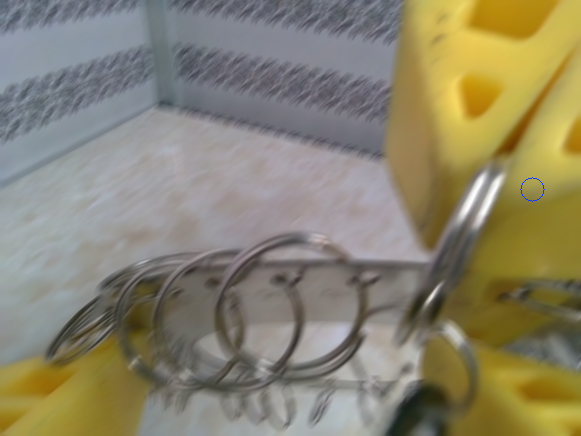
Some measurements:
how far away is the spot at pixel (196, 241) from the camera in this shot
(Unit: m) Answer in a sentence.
The scene depth at the spot at pixel (196, 241) is 0.429m.
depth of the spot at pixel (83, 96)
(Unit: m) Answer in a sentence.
Relative to the camera, the spot at pixel (83, 96) sits at a depth of 0.609m.
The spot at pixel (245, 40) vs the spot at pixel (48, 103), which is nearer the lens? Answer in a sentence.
Comparing the spot at pixel (245, 40) with the spot at pixel (48, 103), the nearer to the camera is the spot at pixel (48, 103).
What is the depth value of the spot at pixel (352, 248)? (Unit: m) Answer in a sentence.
Along the camera's viewing axis, the spot at pixel (352, 248) is 0.439m out.
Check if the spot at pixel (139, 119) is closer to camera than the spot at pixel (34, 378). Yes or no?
No.
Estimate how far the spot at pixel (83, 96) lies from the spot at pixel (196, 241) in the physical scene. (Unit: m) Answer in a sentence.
Taking depth into account, the spot at pixel (196, 241) and the spot at pixel (83, 96) are 0.383m apart.
